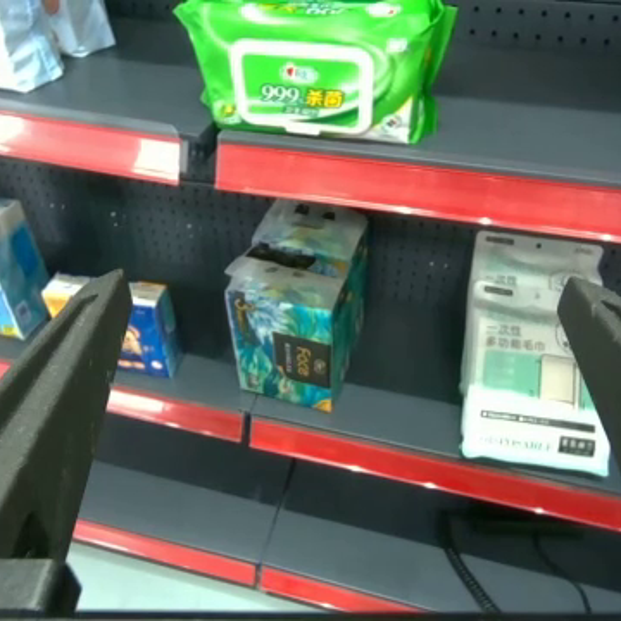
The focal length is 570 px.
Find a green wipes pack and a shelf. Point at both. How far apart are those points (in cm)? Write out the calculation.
Green wipes pack: pixel (311, 69), depth: about 43.5 cm
Shelf: pixel (533, 181), depth: about 43.4 cm
Difference across the image: about 19.1 cm
Depth difference = 43.5 - 43.4 = 0.1 cm
Total distance = sqrt(difference across the image^2 + depth difference^2) = sqrt(19.1^2 + 0.1^2) = 19.1 cm
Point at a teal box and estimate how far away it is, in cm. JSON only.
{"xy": [299, 328], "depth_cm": 65.4}
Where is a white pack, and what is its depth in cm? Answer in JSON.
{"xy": [535, 373], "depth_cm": 69.8}
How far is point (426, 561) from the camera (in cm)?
95.2
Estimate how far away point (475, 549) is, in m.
0.967
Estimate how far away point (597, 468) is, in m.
0.668
